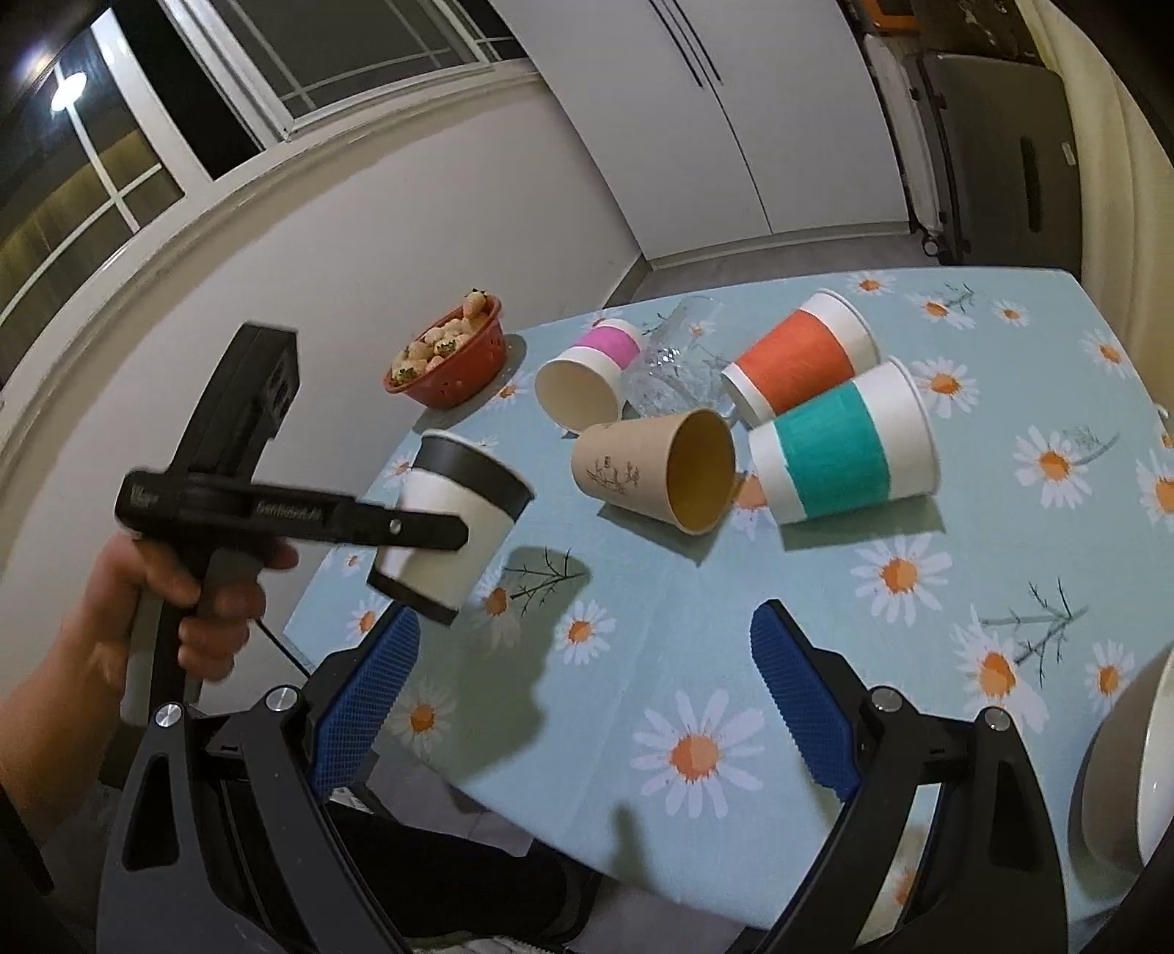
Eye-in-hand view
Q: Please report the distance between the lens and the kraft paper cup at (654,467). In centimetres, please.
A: 23.2 cm
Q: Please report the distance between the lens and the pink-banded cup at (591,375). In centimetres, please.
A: 32.8 cm
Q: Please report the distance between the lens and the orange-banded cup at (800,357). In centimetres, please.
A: 23.7 cm
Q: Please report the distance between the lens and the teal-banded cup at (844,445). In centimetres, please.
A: 18.5 cm
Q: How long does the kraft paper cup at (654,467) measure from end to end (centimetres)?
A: 9.9 cm
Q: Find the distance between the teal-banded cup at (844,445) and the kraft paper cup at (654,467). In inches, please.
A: 3.9 in
